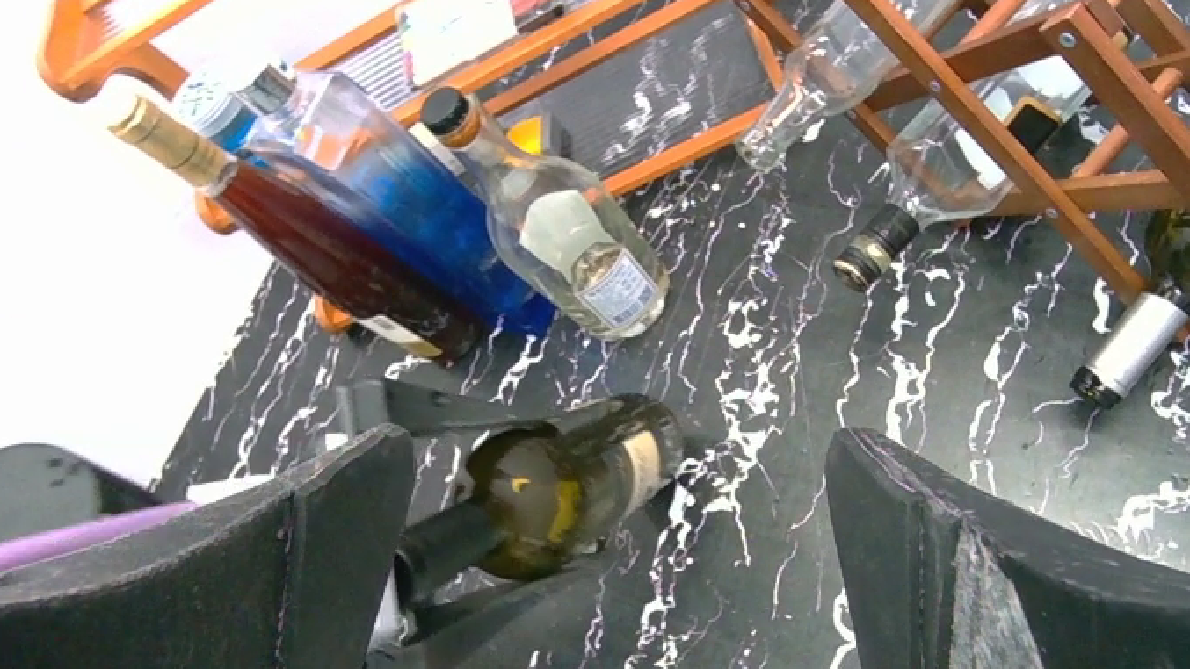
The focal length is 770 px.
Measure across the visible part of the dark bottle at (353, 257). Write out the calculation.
Real size ≈ 28.9 cm
Endpoints: (178, 121), (469, 348)
Size in pixels = sqrt((469 - 178)^2 + (348 - 121)^2) = 369 px
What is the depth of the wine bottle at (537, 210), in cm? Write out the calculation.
Real size ≈ 8.0 cm
Endpoints: (498, 250), (581, 167)
Size in pixels = sqrt((581 - 498)^2 + (250 - 167)^2) = 117 px
Depth = focal length * real size / size in pixels = 770 * 8.0 / 117 = 52.6 cm
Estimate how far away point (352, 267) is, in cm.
56.8
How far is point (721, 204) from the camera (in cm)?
64.7
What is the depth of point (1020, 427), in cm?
49.0
